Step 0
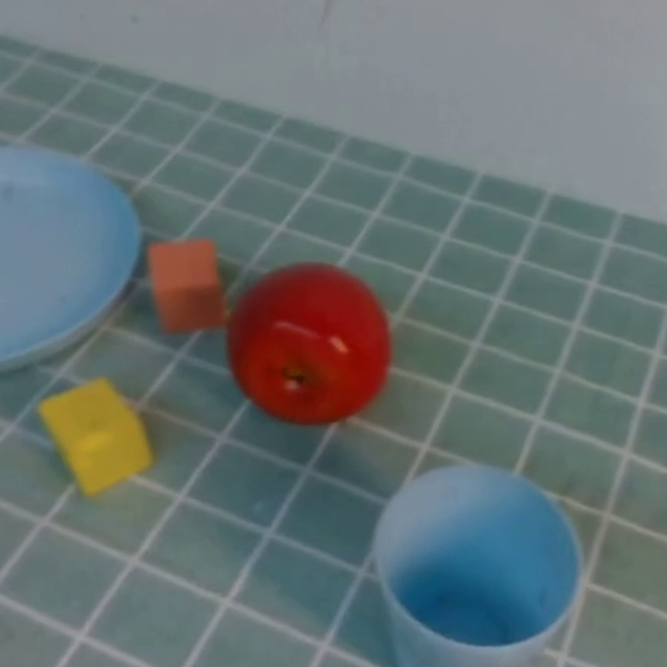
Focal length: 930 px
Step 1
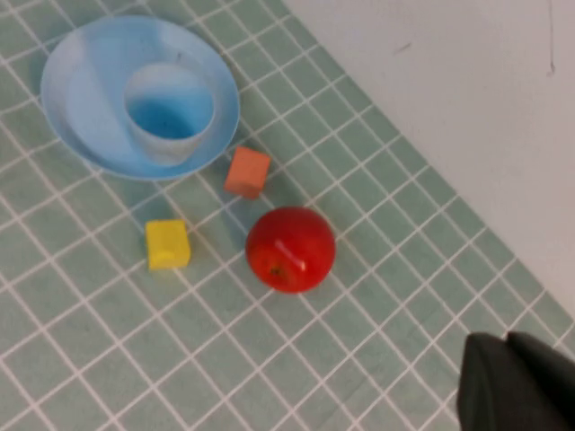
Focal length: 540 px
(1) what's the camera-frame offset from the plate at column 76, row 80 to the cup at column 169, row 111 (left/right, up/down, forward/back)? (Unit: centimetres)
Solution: right: 8.9; down: 2.8; forward: 1.6
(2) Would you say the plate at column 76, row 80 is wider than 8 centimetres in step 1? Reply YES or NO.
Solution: YES
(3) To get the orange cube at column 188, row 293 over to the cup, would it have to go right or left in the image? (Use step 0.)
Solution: right
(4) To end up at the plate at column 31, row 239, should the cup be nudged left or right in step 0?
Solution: left
